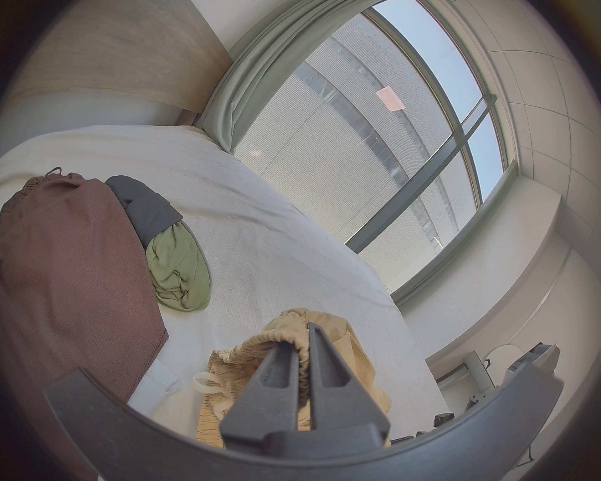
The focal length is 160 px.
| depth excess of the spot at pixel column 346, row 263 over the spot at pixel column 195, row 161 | 46.1 cm |
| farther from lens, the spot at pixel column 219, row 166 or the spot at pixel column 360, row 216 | the spot at pixel column 360, row 216 |
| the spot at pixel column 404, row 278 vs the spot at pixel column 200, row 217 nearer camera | the spot at pixel column 200, row 217 |
